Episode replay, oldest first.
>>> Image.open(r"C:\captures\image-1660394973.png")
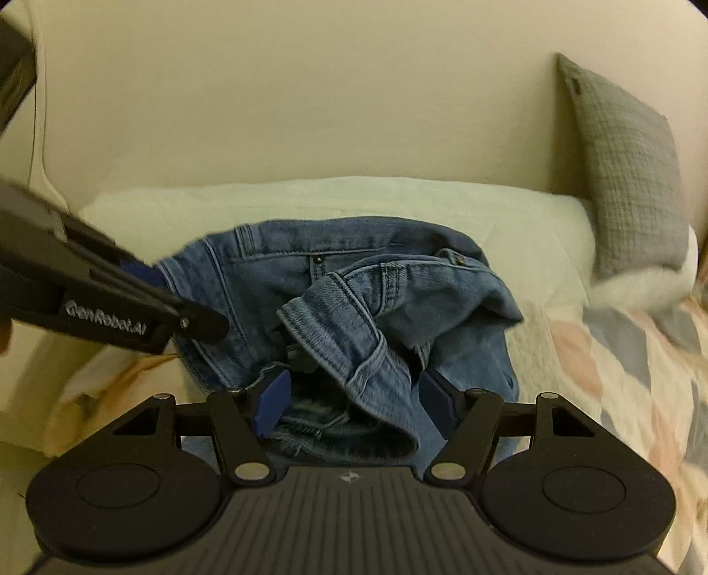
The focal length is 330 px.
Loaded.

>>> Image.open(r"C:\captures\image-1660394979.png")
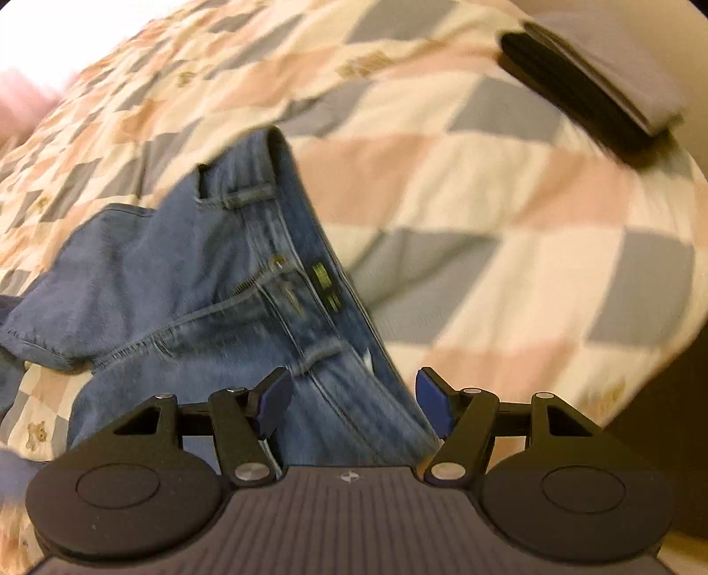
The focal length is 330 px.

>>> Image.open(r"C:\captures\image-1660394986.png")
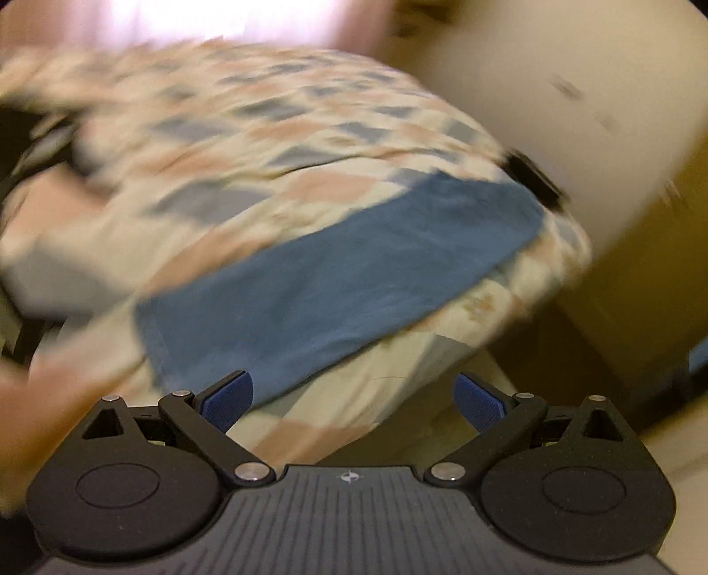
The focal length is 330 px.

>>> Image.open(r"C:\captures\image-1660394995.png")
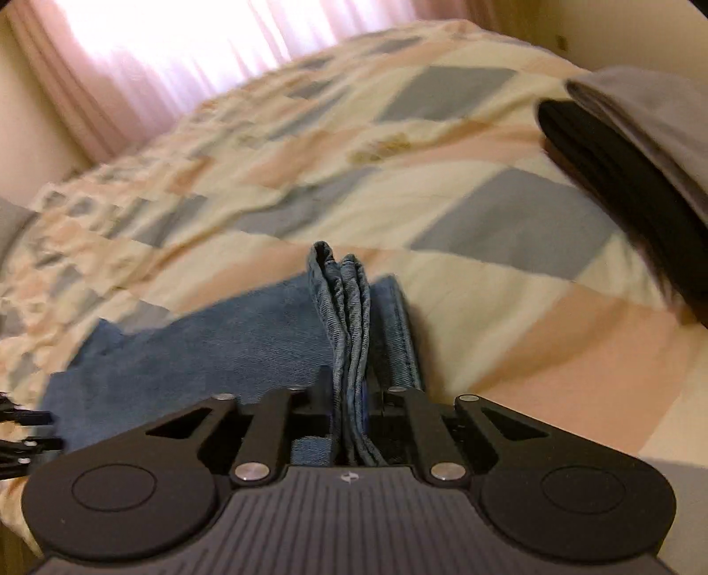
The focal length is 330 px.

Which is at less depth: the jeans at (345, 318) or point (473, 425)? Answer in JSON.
{"estimate": "point (473, 425)"}

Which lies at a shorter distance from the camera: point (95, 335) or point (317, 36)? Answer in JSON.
{"estimate": "point (95, 335)"}

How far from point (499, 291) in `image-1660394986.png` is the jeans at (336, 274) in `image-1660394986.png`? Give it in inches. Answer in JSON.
{"estimate_in": 12}

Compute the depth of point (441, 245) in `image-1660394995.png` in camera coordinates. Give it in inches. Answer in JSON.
{"estimate_in": 10}

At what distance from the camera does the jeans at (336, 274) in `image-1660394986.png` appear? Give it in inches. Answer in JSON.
{"estimate_in": 17}

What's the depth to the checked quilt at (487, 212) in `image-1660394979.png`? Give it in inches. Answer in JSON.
{"estimate_in": 11}

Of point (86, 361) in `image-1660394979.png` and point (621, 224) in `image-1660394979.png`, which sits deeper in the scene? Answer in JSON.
{"estimate": "point (86, 361) in `image-1660394979.png`"}

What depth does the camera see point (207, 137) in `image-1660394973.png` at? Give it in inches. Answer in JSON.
{"estimate_in": 16}

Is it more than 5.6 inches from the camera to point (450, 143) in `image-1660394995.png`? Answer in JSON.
{"estimate": true}

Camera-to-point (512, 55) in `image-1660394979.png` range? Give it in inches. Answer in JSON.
{"estimate_in": 13}

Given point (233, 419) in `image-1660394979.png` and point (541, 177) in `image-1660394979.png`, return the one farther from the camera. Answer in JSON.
{"estimate": "point (541, 177) in `image-1660394979.png`"}

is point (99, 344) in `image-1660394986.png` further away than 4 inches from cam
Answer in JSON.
{"estimate": true}

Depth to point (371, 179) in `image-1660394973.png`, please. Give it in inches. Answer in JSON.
{"estimate_in": 16}

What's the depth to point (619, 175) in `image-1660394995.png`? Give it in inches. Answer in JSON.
{"estimate_in": 7}

